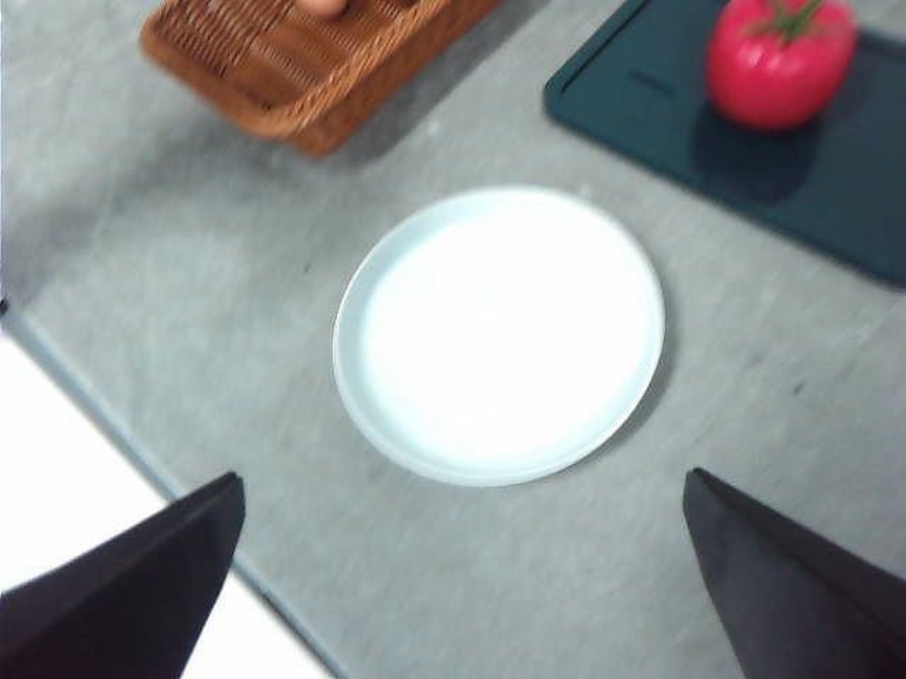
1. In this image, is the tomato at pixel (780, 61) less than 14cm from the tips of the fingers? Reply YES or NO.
NO
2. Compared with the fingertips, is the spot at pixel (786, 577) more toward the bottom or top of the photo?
bottom
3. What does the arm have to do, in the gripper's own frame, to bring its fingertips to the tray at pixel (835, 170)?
21.6cm right, 2.8cm up and 27.8cm forward
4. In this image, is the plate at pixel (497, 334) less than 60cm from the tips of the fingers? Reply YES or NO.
YES
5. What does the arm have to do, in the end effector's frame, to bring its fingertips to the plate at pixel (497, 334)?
1.9cm right, 6.1cm down and 24.3cm forward
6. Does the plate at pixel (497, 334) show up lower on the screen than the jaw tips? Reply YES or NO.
NO
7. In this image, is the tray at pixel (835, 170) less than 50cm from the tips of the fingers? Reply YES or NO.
YES
